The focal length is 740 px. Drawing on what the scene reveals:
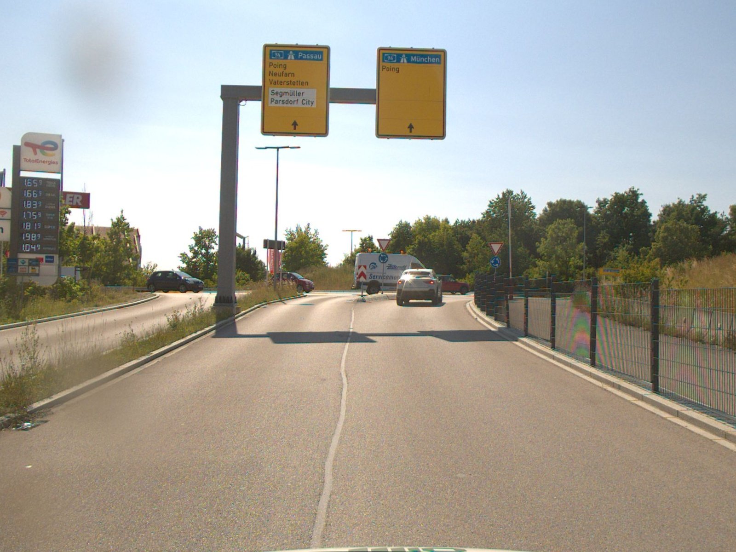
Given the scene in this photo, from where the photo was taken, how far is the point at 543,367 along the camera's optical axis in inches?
472

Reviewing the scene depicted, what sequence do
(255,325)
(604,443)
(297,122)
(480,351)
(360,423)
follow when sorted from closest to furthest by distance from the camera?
(604,443) → (360,423) → (480,351) → (255,325) → (297,122)

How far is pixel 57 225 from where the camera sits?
27356 millimetres

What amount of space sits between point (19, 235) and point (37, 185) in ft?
6.17

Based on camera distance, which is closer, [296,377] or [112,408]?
[112,408]

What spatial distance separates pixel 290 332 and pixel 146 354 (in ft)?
19.5

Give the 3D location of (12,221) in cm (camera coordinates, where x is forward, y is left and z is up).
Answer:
(2668, 1277, 187)

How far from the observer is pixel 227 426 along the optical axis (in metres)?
7.57

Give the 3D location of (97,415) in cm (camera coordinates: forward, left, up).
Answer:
(833, 303, -149)

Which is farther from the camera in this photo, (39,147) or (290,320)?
(39,147)

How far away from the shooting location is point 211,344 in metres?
16.0

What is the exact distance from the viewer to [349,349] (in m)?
14.8

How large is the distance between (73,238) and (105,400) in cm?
2672

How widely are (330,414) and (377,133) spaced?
18.3m

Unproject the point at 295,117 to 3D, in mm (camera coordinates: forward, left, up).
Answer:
(25357, 2492, 5177)

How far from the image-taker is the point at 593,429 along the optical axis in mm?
7362

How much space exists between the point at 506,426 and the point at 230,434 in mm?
2789

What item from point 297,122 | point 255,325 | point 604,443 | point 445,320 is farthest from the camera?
point 297,122

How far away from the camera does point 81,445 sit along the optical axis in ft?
22.5

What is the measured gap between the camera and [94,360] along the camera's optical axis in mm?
11293

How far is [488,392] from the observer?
9673mm

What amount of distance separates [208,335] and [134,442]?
38.6 feet

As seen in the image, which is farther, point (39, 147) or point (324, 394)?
point (39, 147)
